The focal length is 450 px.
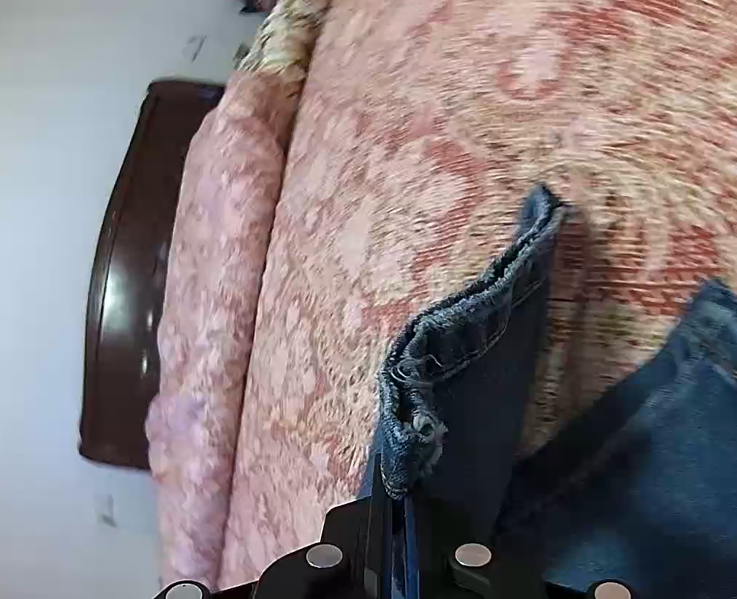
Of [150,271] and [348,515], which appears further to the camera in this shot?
[150,271]

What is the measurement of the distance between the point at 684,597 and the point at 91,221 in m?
2.254

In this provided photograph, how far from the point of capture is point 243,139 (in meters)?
0.881

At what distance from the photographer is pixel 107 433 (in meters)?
1.760

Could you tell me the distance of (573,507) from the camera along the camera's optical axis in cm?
14.6

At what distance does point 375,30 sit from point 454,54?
0.993ft

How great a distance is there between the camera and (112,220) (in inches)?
69.93

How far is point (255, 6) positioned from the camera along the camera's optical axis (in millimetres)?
1982

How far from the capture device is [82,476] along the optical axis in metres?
1.739

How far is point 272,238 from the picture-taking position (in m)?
0.876

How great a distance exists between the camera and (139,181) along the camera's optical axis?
5.940ft

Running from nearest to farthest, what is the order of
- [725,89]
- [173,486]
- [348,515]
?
[348,515] → [725,89] → [173,486]

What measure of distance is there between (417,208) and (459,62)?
131mm

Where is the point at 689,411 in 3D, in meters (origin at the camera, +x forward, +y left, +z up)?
(0.114, -0.103, -0.033)

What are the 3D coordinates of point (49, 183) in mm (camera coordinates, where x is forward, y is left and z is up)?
(1708, 1532, 612)

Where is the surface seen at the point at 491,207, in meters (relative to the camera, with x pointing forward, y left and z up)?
(0.252, -0.070, 0.055)

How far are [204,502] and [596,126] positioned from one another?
97.3cm

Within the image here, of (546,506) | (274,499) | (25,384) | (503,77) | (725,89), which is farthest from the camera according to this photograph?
(25,384)

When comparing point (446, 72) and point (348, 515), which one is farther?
point (446, 72)

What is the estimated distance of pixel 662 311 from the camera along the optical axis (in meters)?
0.136

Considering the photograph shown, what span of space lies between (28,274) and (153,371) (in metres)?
0.810

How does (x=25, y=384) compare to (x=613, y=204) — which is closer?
(x=613, y=204)

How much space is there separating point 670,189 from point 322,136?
62.6cm
